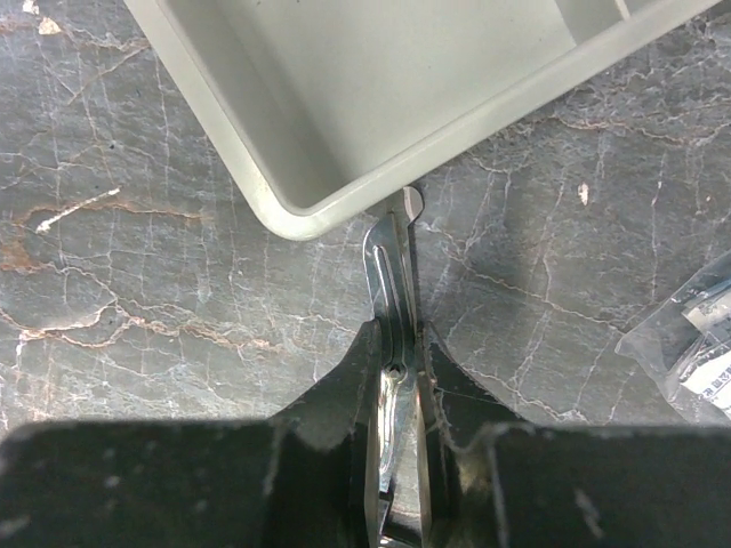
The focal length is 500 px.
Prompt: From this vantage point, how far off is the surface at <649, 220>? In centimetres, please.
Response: Somewhere near 13.2 centimetres.

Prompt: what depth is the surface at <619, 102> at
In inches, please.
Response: It's 5.0 inches away.

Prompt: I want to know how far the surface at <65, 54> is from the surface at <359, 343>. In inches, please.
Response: Just about 4.8 inches.

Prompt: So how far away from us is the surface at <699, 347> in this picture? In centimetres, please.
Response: About 13.2 centimetres.

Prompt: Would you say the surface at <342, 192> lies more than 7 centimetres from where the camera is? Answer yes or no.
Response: Yes.

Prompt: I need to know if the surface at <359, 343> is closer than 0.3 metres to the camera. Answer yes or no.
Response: Yes.

